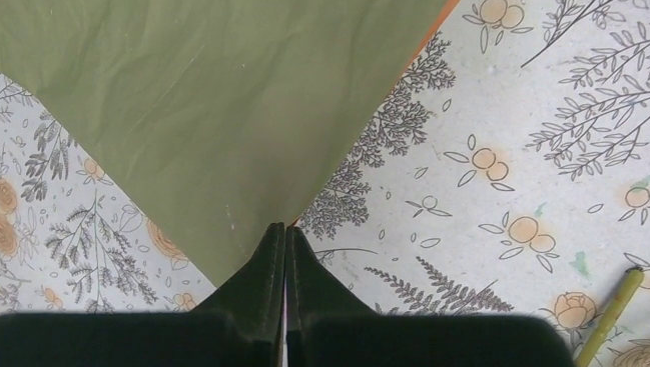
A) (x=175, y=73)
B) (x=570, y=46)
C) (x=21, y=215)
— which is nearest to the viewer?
(x=570, y=46)

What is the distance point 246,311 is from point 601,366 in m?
0.199

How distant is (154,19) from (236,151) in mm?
81

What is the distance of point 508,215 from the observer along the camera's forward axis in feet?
0.647

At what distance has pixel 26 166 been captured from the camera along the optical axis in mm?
296

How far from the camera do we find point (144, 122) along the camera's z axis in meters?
0.235

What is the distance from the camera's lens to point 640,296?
190 mm

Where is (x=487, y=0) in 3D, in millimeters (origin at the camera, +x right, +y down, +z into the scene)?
(64, -72, 173)

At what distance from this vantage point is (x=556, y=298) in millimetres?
202

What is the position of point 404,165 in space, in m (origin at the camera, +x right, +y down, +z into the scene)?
(0.037, -0.008, 0.205)

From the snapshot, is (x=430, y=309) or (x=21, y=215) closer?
(x=430, y=309)

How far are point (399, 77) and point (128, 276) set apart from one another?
9.13 inches

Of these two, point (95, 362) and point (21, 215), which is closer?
point (95, 362)

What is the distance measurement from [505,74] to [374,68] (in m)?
0.053

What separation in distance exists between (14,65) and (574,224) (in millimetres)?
331

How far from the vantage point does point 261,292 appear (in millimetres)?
87

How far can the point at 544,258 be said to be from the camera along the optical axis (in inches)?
7.79

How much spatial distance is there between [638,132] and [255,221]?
6.71 inches

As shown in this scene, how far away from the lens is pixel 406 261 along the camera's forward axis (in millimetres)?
221

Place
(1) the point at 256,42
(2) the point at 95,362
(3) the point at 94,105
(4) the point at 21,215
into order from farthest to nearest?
(4) the point at 21,215
(3) the point at 94,105
(1) the point at 256,42
(2) the point at 95,362

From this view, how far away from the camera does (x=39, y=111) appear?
274 mm

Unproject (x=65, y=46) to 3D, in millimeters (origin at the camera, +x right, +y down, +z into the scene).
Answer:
(-155, -82, 244)

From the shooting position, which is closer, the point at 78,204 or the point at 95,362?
the point at 95,362
